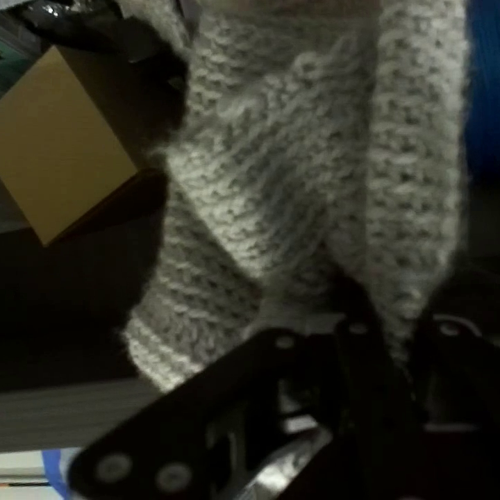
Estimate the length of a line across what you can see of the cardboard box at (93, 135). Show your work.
Real span ≈ 14.7 cm
Opposite edges: (9, 190), (170, 86)
Span in pixels = √((170 - 9)² + (190 - 86)²) = 192 px
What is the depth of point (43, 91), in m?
0.343
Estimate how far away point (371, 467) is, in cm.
7.4
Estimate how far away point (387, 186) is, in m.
0.128
